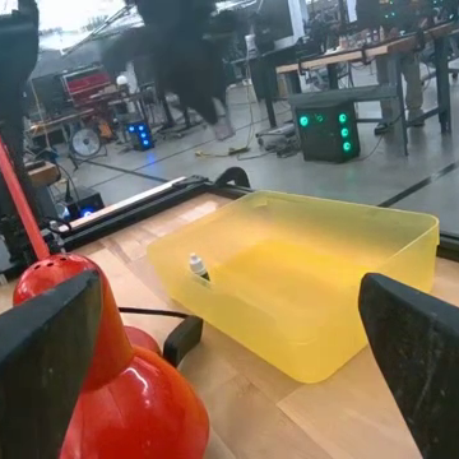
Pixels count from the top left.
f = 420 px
The sideways correction needed to align the end effector with the yellow plastic tray at (290, 247) is 11.0 centimetres right.
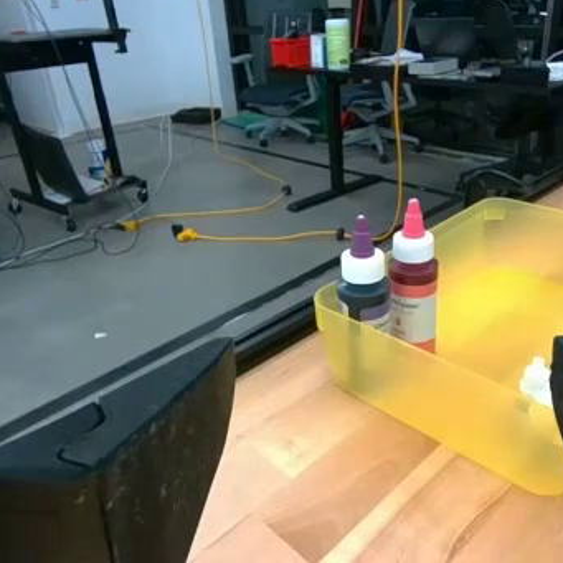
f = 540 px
The sideways correction needed to align the end effector with the yellow plastic tray at (542, 263) is 17.1 centimetres right.
